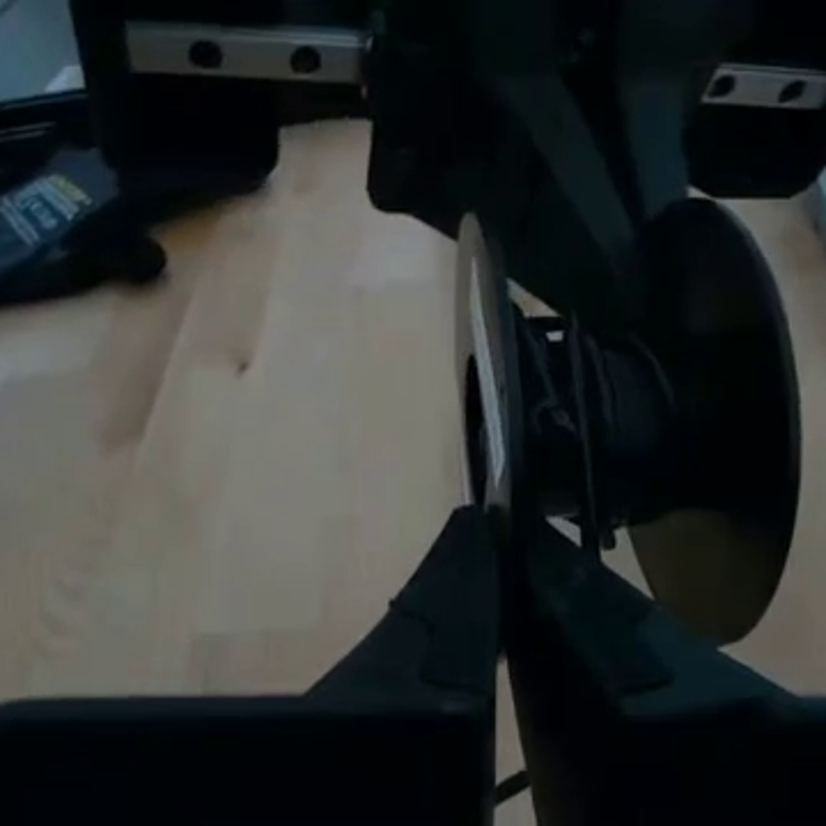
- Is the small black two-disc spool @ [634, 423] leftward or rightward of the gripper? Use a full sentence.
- Relative to the gripper, the small black two-disc spool @ [634, 423] is on the right.
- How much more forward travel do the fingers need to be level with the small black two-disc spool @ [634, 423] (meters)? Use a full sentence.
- Counting only the direction the gripper points, the small black two-disc spool @ [634, 423] is ahead of the jaw tips by 0.013 m.
